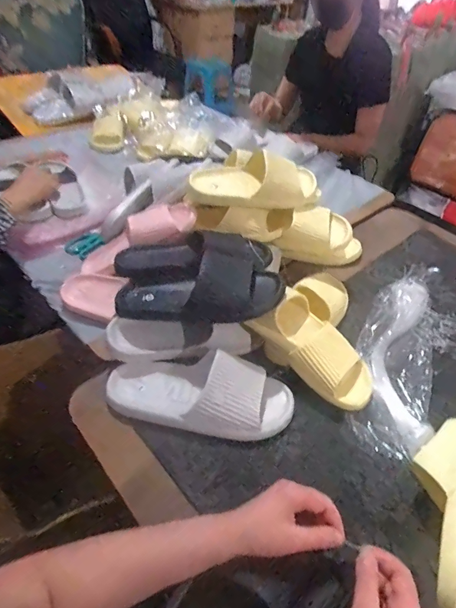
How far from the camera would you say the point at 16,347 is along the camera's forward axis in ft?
2.24

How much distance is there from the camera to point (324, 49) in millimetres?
1253

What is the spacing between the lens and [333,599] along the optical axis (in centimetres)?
38.9

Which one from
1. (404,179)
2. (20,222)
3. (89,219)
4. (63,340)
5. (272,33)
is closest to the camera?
(63,340)

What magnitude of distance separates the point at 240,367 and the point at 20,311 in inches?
25.90

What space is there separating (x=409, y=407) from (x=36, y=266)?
31.25 inches

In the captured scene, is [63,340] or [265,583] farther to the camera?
[63,340]

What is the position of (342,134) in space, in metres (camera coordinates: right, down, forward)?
(0.407, -0.601, 1.341)

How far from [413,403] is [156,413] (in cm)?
41.3

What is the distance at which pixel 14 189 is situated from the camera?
2.827 ft

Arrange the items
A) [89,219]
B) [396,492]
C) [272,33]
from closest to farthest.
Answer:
1. [396,492]
2. [89,219]
3. [272,33]

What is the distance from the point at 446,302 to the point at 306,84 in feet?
3.14

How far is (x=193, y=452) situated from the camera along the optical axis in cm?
53.2

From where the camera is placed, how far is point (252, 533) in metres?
0.39

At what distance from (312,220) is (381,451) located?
0.43 meters

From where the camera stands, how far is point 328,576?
1.305 feet

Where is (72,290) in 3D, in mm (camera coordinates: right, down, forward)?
(-287, -24, 702)

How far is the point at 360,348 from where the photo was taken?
2.181 feet

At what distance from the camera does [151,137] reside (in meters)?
1.14

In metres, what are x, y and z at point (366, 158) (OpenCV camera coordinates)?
(0.520, -0.545, 1.419)

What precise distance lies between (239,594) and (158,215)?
1.970 feet

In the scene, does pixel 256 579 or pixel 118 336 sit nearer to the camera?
pixel 256 579
